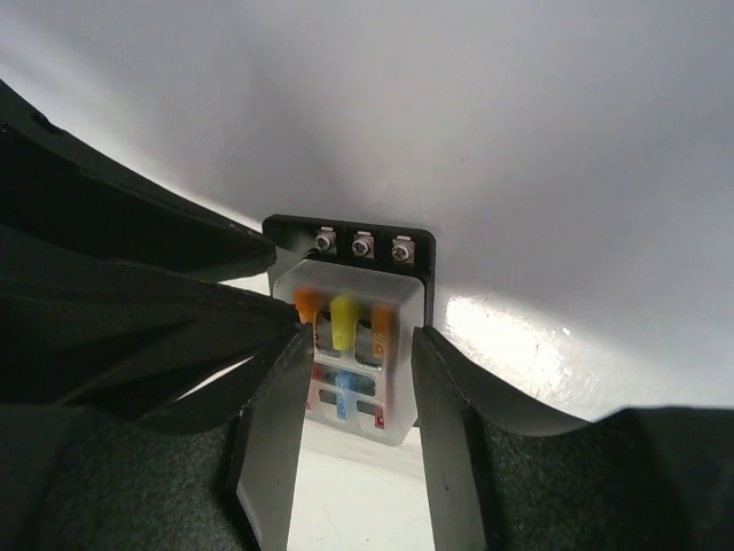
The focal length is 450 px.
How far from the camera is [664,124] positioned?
0.12 metres

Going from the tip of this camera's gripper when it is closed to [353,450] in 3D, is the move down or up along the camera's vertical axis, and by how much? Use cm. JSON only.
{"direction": "down", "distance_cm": 6.4}

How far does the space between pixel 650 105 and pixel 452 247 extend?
0.225 ft

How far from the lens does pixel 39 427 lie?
0.03m

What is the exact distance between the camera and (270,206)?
0.582 feet

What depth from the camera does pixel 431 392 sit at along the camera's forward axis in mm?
103

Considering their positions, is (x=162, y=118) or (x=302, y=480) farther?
(x=302, y=480)

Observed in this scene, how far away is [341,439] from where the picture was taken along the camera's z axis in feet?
0.71

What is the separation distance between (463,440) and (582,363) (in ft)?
0.33

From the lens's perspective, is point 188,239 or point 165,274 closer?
point 165,274

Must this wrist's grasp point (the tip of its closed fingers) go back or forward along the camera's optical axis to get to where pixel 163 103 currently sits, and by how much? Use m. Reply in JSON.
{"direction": "forward", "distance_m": 0.030}

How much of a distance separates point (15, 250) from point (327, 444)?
0.544 ft

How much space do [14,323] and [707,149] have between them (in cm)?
17.0

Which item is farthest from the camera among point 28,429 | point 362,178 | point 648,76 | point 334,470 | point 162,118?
point 334,470

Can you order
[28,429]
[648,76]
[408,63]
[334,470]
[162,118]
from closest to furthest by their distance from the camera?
[28,429] → [648,76] → [408,63] → [162,118] → [334,470]

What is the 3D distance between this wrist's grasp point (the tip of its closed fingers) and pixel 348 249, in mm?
32

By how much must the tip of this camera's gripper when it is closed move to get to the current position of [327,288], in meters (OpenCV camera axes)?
(-0.008, -0.015, 0.000)

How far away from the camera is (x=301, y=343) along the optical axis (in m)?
0.13

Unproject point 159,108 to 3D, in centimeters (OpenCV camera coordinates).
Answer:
(-8.5, -6.8, 18.0)

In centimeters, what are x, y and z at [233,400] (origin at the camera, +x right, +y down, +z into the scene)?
(-2.5, 2.2, 8.1)

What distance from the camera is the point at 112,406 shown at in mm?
124

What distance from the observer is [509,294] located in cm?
15.3

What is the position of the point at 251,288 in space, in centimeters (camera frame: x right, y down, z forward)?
(-5.1, 0.4, 19.3)

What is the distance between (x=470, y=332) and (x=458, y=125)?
0.07 meters

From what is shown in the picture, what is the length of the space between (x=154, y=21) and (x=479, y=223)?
0.461 feet

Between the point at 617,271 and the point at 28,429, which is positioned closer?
the point at 28,429

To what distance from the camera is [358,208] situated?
0.533ft
